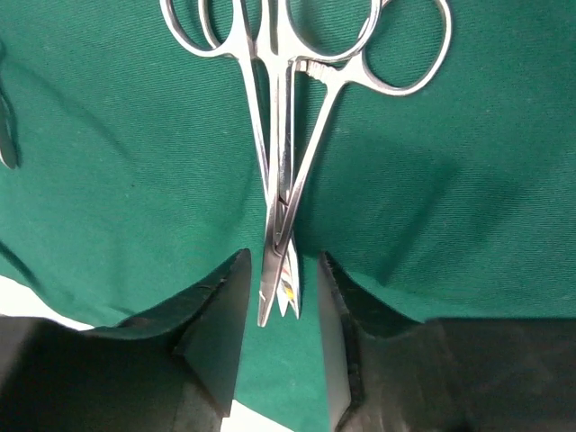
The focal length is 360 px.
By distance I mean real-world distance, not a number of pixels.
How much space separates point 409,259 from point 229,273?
7.0cm

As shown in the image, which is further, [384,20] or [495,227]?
[495,227]

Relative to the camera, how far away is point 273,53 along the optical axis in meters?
0.11

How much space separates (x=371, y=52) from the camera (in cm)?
10.2

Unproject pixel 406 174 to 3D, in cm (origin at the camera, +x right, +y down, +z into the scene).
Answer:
(3.7, -1.3, 11.9)

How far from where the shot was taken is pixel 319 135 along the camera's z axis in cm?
11.7

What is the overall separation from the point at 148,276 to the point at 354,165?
14.9cm

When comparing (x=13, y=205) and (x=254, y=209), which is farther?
(x=13, y=205)

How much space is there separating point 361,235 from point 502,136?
0.06 metres

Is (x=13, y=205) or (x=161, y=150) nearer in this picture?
(x=161, y=150)

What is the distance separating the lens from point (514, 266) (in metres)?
0.12

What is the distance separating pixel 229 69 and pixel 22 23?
92mm

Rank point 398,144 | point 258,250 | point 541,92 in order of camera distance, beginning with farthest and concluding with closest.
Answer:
point 258,250, point 398,144, point 541,92

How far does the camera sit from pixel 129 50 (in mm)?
129

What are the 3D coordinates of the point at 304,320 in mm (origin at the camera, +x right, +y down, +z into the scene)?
(5, 55, 182)

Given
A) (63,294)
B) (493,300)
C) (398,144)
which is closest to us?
(398,144)

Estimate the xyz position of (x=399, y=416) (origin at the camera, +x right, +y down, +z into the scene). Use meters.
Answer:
(0.012, 0.024, 0.041)

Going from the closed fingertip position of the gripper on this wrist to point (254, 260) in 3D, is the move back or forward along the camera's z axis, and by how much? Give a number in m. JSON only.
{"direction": "forward", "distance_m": 0.020}

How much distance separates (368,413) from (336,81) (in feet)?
0.29

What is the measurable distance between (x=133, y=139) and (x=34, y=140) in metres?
0.07

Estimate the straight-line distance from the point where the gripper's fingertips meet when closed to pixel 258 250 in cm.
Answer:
1.9

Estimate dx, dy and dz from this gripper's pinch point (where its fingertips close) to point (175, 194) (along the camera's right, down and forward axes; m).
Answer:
(-0.050, -0.027, 0.014)

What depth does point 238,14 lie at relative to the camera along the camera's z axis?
0.343 feet

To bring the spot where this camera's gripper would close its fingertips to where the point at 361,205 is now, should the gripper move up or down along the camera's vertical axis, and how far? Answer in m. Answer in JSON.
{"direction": "up", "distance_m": 0.022}

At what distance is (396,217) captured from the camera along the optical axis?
12.9 cm

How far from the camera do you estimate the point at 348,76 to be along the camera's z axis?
10.5cm

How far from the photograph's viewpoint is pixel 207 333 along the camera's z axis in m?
0.08
